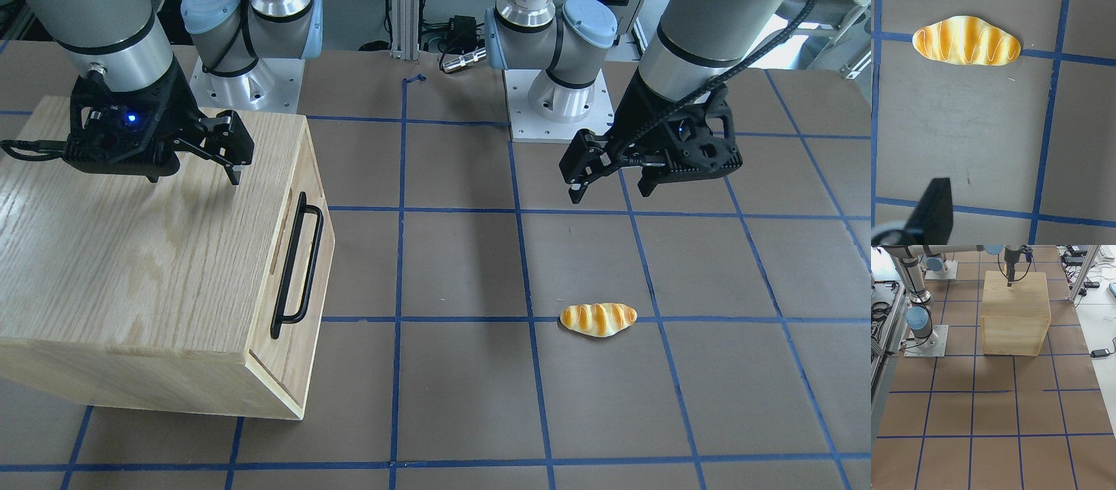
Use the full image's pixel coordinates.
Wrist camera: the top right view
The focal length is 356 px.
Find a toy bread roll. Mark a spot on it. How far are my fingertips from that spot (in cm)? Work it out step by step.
Where the fingertips would meet: at (1057, 185), depth ≈ 15.9 cm
Toy bread roll: at (967, 42), depth ≈ 44.0 cm
Ahead = object depth - fingertip depth = 44.0 - 15.9 = 28.1 cm
Right of the fingertips ≈ -9.2 cm
Down from the fingertips ≈ -10.8 cm
Total distance = sqrt(ahead^2 + right^2 + down^2) = sqrt(28.1^2 + (-9.2)^2 + (-10.8)^2) = 31.5 cm
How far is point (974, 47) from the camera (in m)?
0.443
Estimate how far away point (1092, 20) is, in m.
0.469
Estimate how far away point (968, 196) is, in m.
0.523
